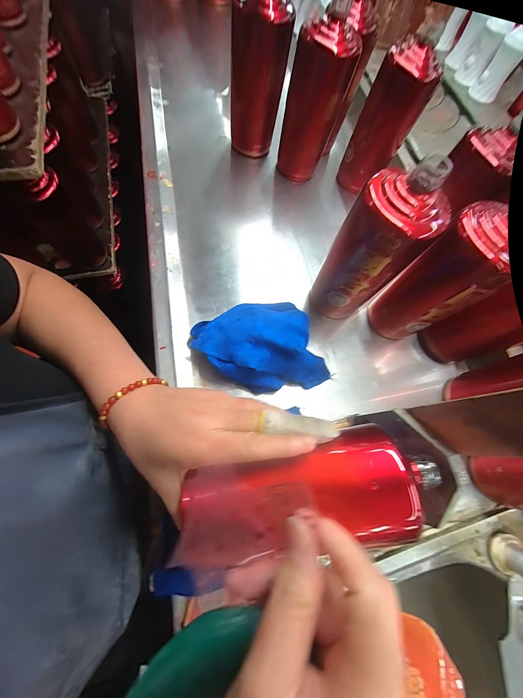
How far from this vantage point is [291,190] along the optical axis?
436mm

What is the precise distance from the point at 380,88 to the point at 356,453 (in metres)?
0.47

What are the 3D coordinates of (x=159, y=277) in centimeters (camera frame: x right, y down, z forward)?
(-14.2, -9.9, 34.0)

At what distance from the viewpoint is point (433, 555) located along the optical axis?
0.889 ft

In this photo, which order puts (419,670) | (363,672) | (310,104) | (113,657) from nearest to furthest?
1. (363,672)
2. (419,670)
3. (113,657)
4. (310,104)

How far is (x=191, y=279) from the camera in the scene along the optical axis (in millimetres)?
356

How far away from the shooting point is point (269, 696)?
3.55 inches

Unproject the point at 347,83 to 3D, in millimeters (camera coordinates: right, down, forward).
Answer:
(120, -372, 343)

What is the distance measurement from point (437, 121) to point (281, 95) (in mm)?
321

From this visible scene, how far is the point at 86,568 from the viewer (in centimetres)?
18.6

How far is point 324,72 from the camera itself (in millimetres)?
337

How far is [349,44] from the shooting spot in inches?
11.62

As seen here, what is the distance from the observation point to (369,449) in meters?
0.19

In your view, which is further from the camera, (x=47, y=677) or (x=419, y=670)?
(x=419, y=670)

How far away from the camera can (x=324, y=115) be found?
361 mm

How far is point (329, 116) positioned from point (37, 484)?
538 millimetres

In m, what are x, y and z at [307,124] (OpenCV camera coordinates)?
(0.074, -0.360, 0.392)

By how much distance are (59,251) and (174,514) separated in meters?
0.52

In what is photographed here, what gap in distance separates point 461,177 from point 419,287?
0.479 ft

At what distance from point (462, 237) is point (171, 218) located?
0.38 meters

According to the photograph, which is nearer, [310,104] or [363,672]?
[363,672]

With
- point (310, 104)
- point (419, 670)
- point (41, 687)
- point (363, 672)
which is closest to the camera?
point (363, 672)

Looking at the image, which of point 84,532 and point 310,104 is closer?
point 84,532
